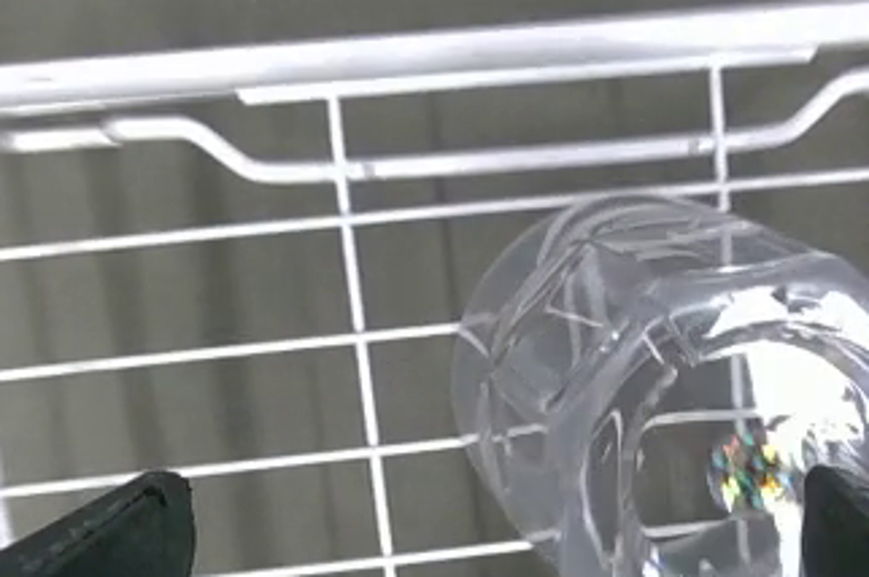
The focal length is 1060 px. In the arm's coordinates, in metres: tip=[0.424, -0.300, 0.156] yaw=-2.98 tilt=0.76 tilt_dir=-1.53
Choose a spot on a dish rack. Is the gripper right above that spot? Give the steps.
Dish rack: at (373, 168)
Where the gripper would land: (445, 374)
Error right in the image ≈ -0.018 m
Error up in the image ≈ 0.054 m
Image right, in the arm's axes = (cos(yaw), sin(yaw)) = (cos(-2.98), sin(-2.98)) = (-0.987, -0.161)
Image up, in the arm's axes = (-sin(yaw), cos(yaw)) = (0.161, -0.987)
Move = error right × image right + error up × image up = -0.018 × (-0.987, -0.161) + 0.054 × (0.161, -0.987) = (0.026, -0.050) m
Target = tip + move = (0.424, -0.300) + (0.026, -0.050) = (0.450, -0.350) m
Distance to move = √(0.026² + (-0.050)²) = 0.056 m
Lined up (within 0.02 m)? 0.056 ≥ 0.02, so no
